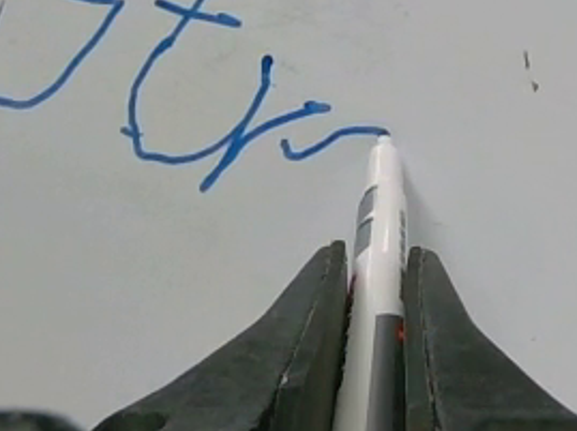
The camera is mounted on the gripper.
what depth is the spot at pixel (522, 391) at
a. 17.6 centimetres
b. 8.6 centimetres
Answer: b.
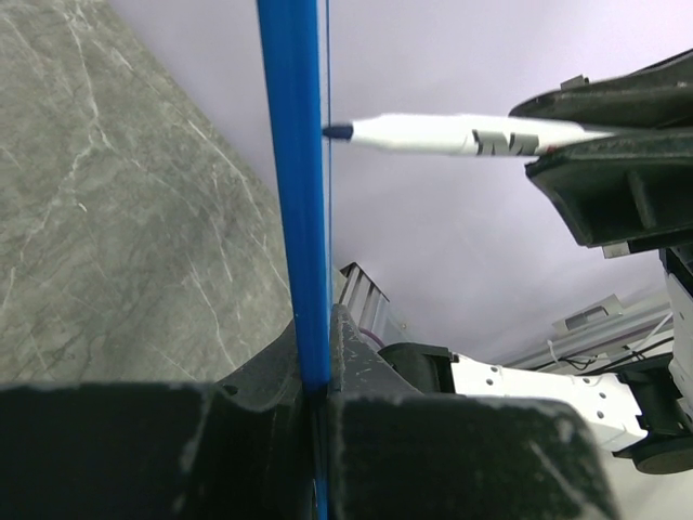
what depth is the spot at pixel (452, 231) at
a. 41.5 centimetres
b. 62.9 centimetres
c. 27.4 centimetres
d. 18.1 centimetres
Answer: b.
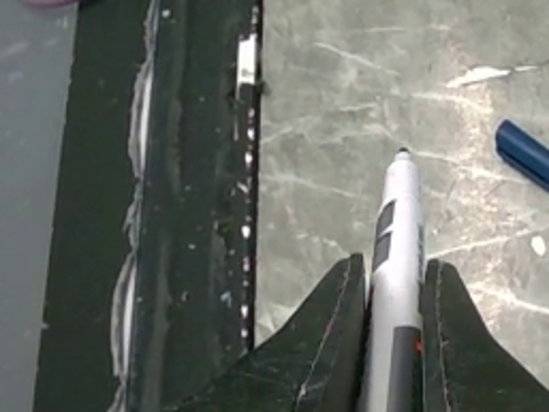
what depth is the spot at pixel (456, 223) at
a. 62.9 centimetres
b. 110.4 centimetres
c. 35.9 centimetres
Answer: c.
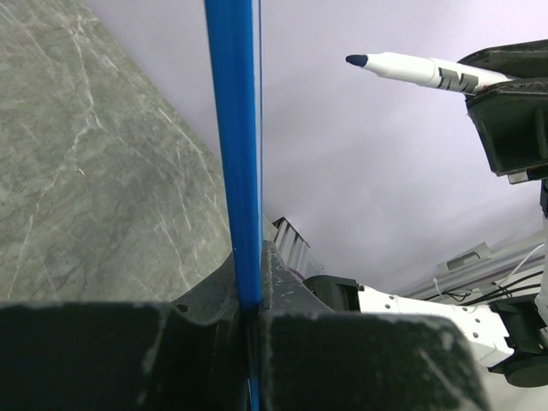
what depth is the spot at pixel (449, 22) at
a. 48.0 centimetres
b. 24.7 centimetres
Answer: a.
